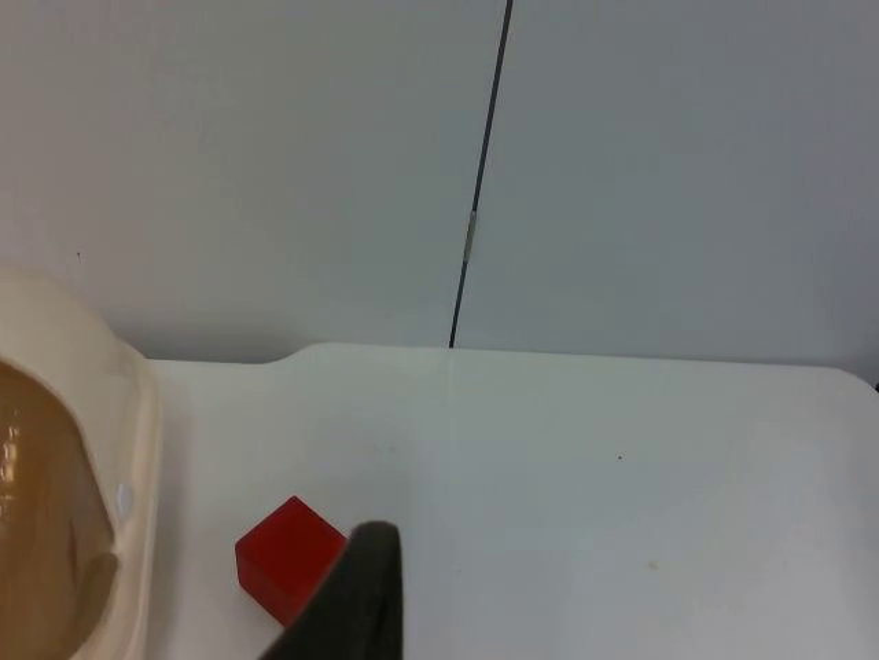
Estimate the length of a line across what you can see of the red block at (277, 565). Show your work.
True span ≈ 6.4 cm
Opposite edges: (252, 596), (319, 515)
Span in the image = sqrt((319 - 252)^2 + (596 - 515)^2) = 105 px
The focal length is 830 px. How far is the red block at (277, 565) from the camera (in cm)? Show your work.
Depth = focal length * true span / span in the image = 830 * 6.4 / 105 = 50.6 cm
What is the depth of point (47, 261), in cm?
62.3
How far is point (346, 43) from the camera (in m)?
0.506
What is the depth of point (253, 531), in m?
0.511
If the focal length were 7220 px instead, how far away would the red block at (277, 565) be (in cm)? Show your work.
Depth = focal length * true span / span in the image = 7220 * 6.4 / 105 = 440.1 cm
